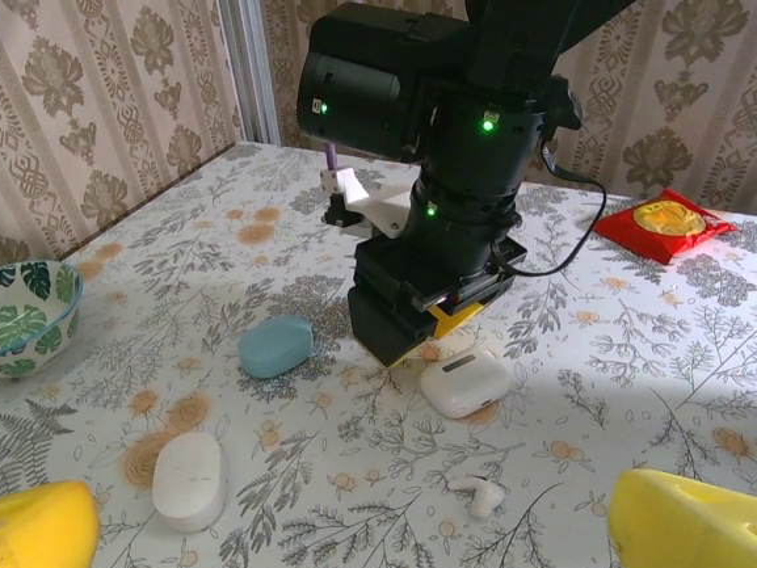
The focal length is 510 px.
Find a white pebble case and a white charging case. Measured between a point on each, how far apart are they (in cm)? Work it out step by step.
White pebble case: pixel (189, 480), depth ~ 29.9 cm
White charging case: pixel (467, 382), depth ~ 35.1 cm
Difference across the image ~ 18.3 cm
Depth difference = 35.1 - 29.9 = 5.2 cm
Total distance = sqrt(difference across the image**2 + depth difference**2) = sqrt(18.3**2 + 5.2**2) = 19.0 cm
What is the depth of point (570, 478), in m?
0.31
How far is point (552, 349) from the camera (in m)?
0.39
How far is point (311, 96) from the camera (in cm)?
26.3
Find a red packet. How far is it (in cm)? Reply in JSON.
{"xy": [661, 219], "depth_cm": 48.6}
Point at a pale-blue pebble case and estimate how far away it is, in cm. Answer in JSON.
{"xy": [274, 346], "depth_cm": 38.4}
